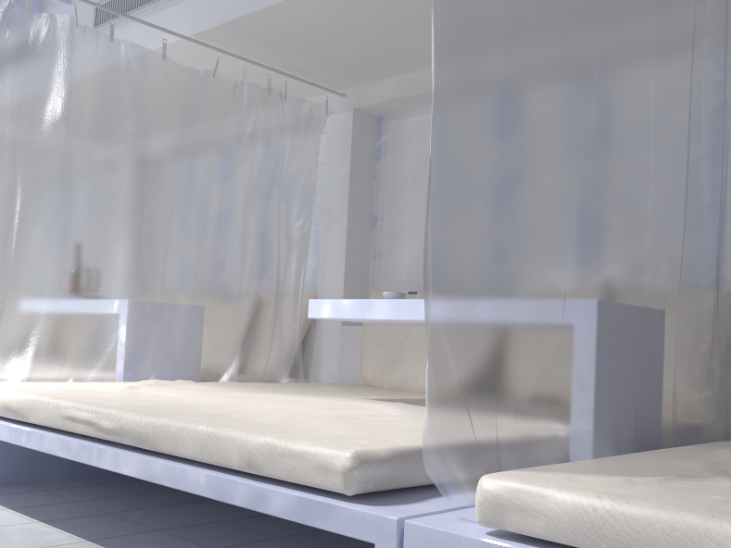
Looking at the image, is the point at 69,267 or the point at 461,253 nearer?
the point at 461,253

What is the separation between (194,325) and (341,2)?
1.56 metres

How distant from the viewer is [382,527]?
1460 millimetres

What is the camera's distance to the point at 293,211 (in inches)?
169

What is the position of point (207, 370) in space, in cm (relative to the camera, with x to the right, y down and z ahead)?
(-74, 46, 384)

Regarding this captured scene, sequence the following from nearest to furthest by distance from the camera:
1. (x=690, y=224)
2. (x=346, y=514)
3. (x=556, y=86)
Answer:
1. (x=346, y=514)
2. (x=556, y=86)
3. (x=690, y=224)

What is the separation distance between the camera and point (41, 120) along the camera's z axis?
10.7 ft

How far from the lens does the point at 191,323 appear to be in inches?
148

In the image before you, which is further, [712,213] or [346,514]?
[712,213]

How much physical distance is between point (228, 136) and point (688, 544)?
321 centimetres

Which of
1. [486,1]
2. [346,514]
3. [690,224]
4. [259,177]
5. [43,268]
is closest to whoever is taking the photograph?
[346,514]

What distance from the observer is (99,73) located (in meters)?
3.48

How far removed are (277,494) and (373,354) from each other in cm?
239

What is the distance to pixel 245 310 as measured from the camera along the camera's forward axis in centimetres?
402

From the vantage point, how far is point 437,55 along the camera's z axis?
59.0 inches

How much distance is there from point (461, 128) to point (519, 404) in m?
0.60

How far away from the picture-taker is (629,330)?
6.80ft

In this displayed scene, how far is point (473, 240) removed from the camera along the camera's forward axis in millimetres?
1631

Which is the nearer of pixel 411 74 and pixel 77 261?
pixel 77 261

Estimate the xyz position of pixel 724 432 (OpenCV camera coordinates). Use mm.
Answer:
(1089, 483, 2511)

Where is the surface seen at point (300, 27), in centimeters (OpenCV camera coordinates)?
(-29, -110, 369)

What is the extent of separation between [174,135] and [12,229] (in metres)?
0.90

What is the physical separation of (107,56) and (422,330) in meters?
1.83
